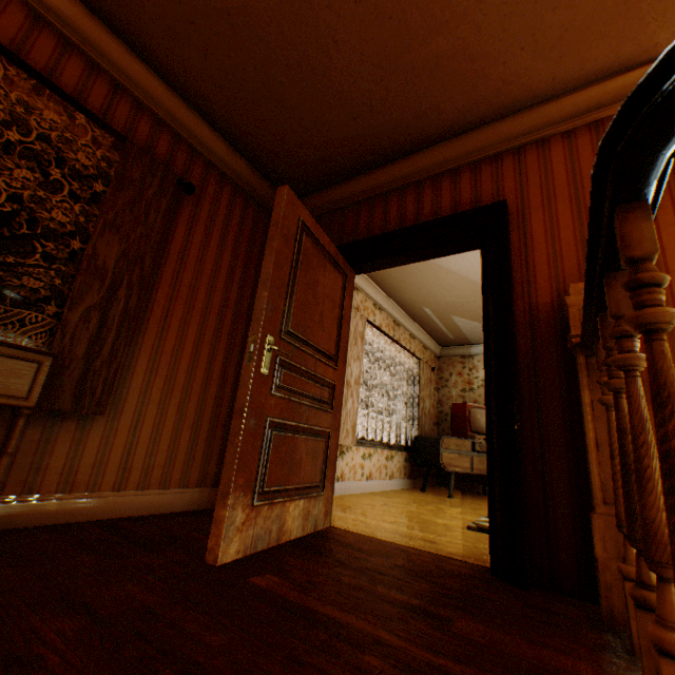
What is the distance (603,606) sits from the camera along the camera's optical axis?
144 centimetres

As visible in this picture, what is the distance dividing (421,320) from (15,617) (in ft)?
21.4

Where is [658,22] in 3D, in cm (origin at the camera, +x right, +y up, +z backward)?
(193, 189, -202)

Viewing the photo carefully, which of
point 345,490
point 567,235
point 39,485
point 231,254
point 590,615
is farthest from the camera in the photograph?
point 345,490

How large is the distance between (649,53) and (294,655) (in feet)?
12.1

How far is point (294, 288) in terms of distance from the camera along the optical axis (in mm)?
2336

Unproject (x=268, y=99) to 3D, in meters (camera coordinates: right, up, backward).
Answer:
(-0.56, 1.93, -2.74)

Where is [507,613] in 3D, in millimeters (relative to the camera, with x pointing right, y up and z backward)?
(728, -1179, -1442)

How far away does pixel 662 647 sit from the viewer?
0.76 meters

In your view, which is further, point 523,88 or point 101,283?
point 523,88

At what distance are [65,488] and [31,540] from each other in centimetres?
39

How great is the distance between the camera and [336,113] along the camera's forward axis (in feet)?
9.15

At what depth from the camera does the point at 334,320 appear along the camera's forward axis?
2879 mm

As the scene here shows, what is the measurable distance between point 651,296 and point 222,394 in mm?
2932

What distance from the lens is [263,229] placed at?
3639 millimetres

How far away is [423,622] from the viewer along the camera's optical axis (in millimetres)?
1280

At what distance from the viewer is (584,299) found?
131 cm

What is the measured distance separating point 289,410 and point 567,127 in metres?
2.84

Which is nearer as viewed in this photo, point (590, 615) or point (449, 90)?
point (590, 615)

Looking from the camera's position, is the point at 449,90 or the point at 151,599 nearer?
the point at 151,599

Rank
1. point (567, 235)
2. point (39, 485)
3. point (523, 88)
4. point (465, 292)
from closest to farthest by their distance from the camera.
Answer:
1. point (39, 485)
2. point (567, 235)
3. point (523, 88)
4. point (465, 292)

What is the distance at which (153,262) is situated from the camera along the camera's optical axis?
2604mm

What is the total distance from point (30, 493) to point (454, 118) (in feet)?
12.6
